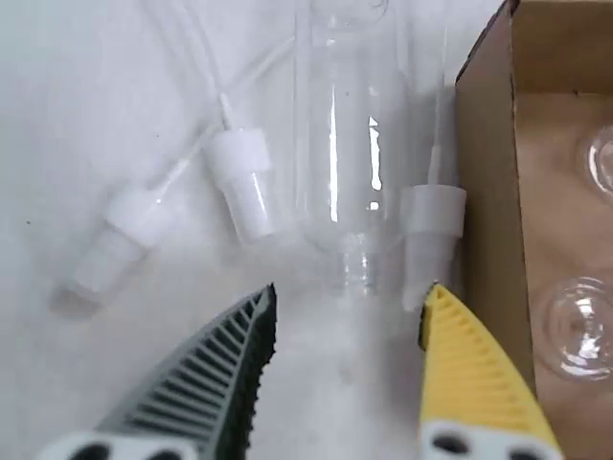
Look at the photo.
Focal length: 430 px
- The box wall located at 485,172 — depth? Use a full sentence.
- In this image, the depth of the box wall located at 485,172 is roughly 149 mm.
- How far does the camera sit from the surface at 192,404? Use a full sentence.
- In camera coordinates, the surface at 192,404 has a depth of 85 mm.
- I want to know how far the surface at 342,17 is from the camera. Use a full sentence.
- The surface at 342,17 lies at roughly 196 mm from the camera.
